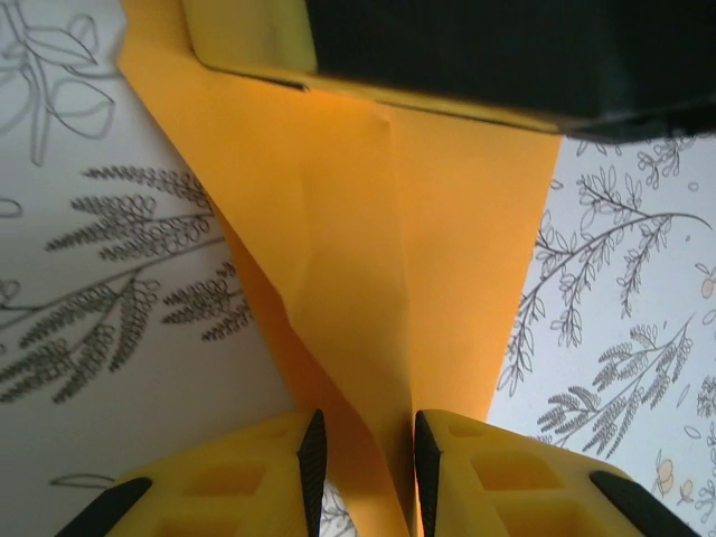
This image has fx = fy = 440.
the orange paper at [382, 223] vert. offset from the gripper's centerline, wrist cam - up: 38 millimetres
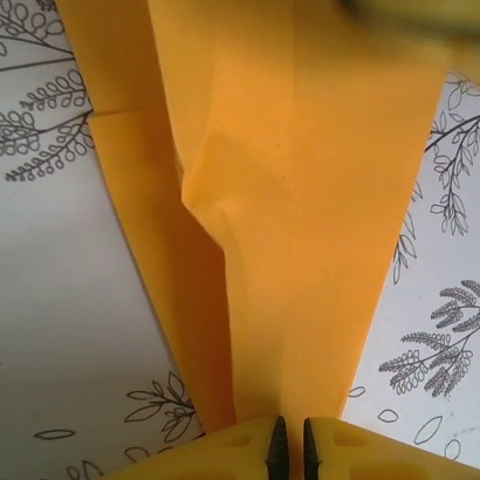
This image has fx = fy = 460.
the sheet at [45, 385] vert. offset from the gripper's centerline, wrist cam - up: 22 millimetres
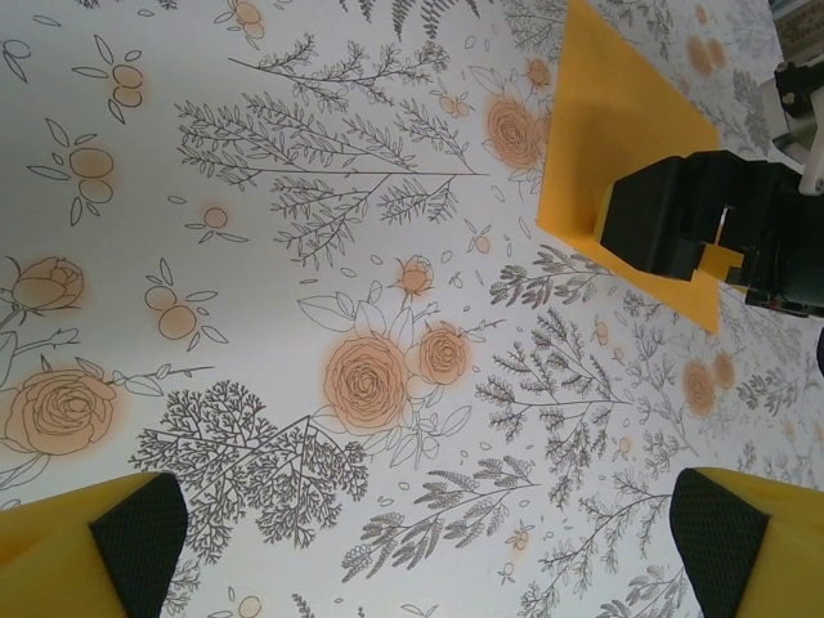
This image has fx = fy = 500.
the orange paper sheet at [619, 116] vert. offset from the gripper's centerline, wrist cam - up: 40 millimetres
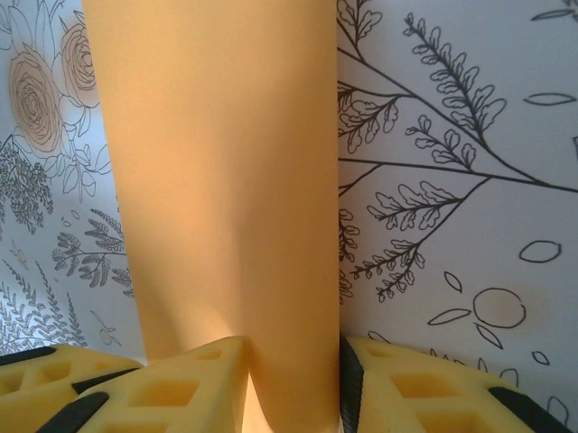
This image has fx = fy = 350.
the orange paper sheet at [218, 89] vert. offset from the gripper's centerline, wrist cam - up: 64 millimetres
